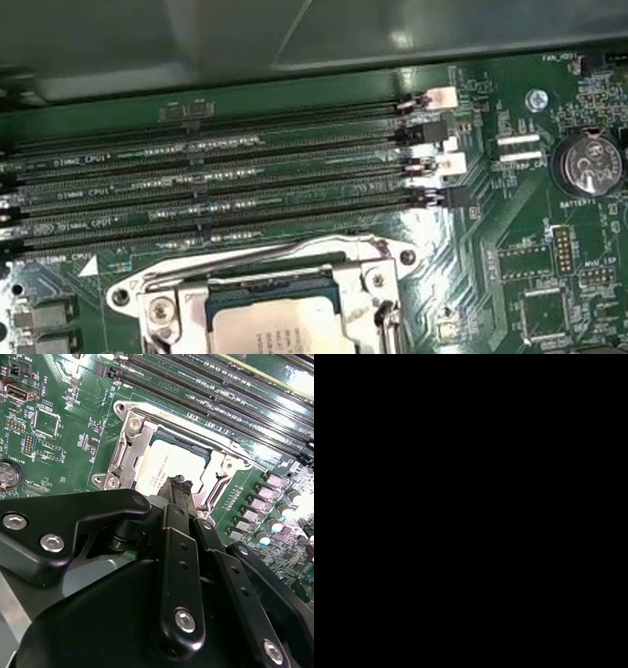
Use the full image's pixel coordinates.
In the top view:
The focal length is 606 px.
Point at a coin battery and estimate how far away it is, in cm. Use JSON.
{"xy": [591, 161], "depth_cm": 20.1}
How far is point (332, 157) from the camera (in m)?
0.198
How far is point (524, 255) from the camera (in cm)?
20.4
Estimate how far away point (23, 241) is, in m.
0.189
